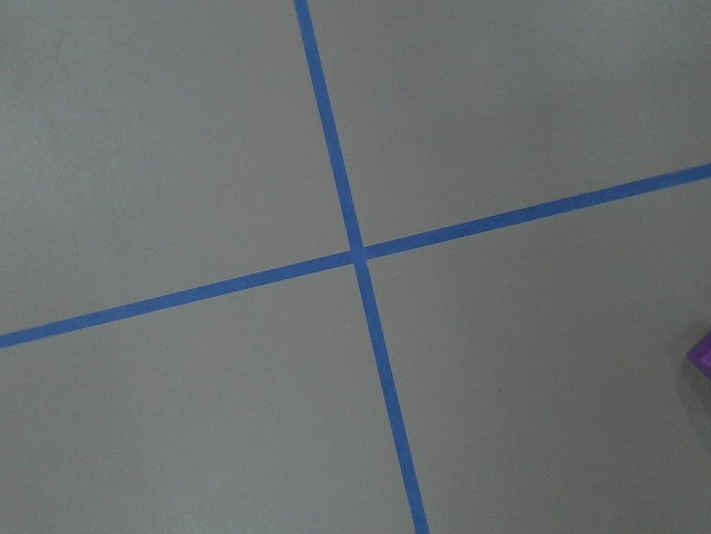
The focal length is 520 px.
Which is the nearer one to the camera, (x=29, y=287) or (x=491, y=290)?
(x=491, y=290)

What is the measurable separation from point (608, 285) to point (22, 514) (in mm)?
480

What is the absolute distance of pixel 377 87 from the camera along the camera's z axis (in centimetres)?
38.5

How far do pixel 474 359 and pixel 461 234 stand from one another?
0.092 m

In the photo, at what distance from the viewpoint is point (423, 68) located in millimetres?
383

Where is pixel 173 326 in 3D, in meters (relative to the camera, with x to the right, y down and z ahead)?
(-0.139, 0.043, 0.396)

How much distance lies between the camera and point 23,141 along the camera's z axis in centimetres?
40.8

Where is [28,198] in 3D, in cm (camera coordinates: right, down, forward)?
(-25.9, -5.6, 40.7)

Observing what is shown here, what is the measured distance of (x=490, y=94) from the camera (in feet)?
1.242

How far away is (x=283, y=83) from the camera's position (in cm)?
39.1

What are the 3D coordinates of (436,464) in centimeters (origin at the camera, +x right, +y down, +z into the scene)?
(5.8, 14.2, 37.8)

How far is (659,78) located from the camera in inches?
14.53

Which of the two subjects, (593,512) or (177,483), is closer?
(593,512)

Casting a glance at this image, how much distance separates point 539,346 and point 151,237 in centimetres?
30.2

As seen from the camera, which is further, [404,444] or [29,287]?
[29,287]

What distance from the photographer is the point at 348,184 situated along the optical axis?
38.7 centimetres

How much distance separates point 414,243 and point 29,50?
1.120ft

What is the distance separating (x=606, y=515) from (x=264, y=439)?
25.2 centimetres

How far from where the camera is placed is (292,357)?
0.388m

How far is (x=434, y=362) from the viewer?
379mm

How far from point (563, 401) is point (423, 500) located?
0.124m
